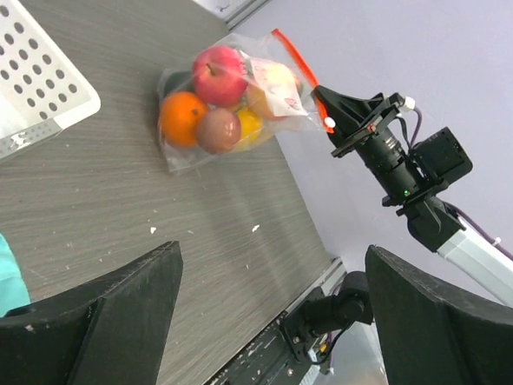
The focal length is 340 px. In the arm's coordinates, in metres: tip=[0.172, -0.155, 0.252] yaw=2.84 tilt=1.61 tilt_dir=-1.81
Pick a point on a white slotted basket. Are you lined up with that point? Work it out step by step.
White slotted basket: pixel (47, 96)
Going straight down, the gripper lands at: (11, 362)
Error right in the picture ≈ -0.097 m (measured parallel to the ground, though from here the point appears right of the landing spot)
Error up in the picture ≈ 0.205 m
Picture right, in the arm's axes = (cos(yaw), sin(yaw)) = (cos(2.84), sin(2.84)) = (-0.955, 0.297)
Picture up, in the arm's axes = (-sin(yaw), cos(yaw)) = (-0.297, -0.955)
Move = error right * picture right + error up * picture up = -0.097 * (-0.955, 0.297) + 0.205 * (-0.297, -0.955) = (0.032, -0.225) m
Target = tip + move = (0.172, -0.155) + (0.032, -0.225) = (0.204, -0.380) m
Distance to move = sqrt(0.032^2 + (-0.225)^2) = 0.227 m
Lined up (within 0.02 m)? 0.227 >= 0.02, so no
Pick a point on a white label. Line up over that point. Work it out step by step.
White label: pixel (274, 78)
Going straight down, the gripper lands at: (11, 362)
Error right in the picture ≈ 0.067 m
Error up in the picture ≈ 0.347 m
Picture right, in the arm's axes = (cos(yaw), sin(yaw)) = (cos(2.84), sin(2.84)) = (-0.955, 0.297)
Picture up, in the arm's axes = (-sin(yaw), cos(yaw)) = (-0.297, -0.955)
Move = error right * picture right + error up * picture up = 0.067 * (-0.955, 0.297) + 0.347 * (-0.297, -0.955) = (-0.167, -0.311) m
Target = tip + move = (0.172, -0.155) + (-0.167, -0.311) = (0.005, -0.466) m
Distance to move = sqrt((-0.167)^2 + (-0.311)^2) = 0.353 m
Lined up already (within 0.02 m)? 0.353 >= 0.02, so no
